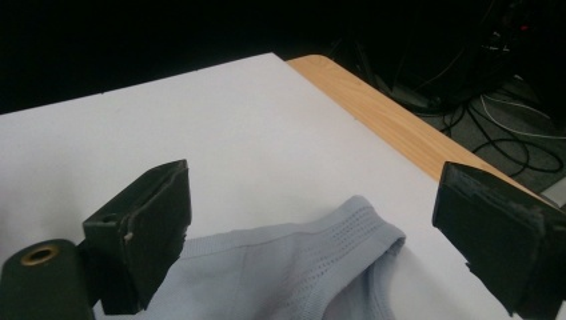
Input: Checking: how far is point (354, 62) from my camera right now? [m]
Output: Approximately 1.362 m.
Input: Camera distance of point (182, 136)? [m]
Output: Approximately 0.311 m.
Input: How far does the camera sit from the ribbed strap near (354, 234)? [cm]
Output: Approximately 21.0 cm.
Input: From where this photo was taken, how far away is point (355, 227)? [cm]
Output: Approximately 21.4 cm.
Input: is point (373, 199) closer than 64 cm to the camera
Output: Yes.
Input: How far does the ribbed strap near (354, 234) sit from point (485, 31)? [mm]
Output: Approximately 1383 mm.
